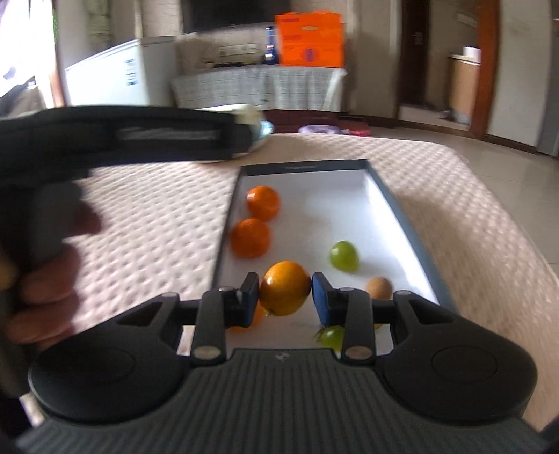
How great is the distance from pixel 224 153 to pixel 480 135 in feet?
9.11

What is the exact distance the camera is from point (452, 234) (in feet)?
0.89

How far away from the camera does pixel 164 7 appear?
5.146ft

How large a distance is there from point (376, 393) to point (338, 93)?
176.8cm

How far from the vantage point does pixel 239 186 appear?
1.030 ft

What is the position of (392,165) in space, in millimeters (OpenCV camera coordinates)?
(189, -86, 420)

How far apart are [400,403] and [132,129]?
10.5 cm

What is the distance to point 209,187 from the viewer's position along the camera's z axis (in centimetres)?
37.7

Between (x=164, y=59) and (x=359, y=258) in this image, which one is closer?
(x=359, y=258)

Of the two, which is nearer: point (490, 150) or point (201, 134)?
point (201, 134)

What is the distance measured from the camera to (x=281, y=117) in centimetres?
173.0

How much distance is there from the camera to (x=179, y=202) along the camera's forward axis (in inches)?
13.80

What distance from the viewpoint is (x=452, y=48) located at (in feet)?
7.61

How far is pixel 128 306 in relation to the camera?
20.8 cm

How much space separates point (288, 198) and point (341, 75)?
4.843 feet

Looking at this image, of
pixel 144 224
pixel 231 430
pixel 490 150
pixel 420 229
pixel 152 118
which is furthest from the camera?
pixel 490 150

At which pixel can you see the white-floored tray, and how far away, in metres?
[391,210], 0.265 metres

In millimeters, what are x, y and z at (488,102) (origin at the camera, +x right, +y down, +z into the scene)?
(1934, -1061, 1699)
